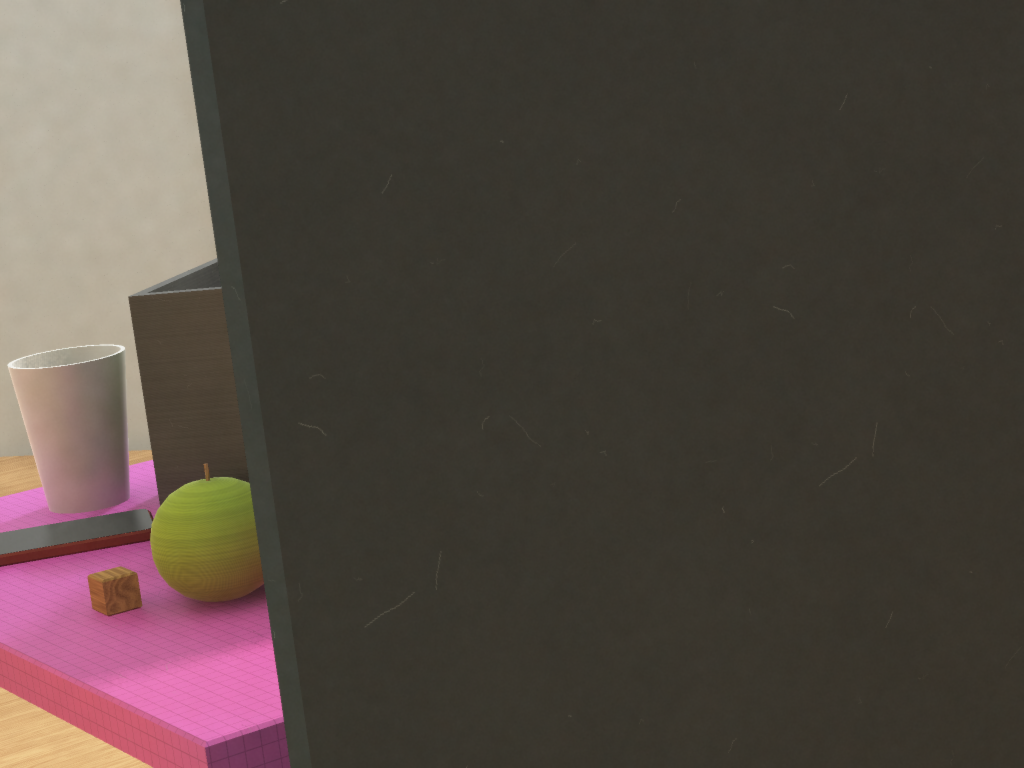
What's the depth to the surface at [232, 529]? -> 126cm
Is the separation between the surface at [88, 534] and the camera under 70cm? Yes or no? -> No
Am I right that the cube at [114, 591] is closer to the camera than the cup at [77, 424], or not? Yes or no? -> Yes
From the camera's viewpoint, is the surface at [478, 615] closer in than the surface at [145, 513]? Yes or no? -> Yes
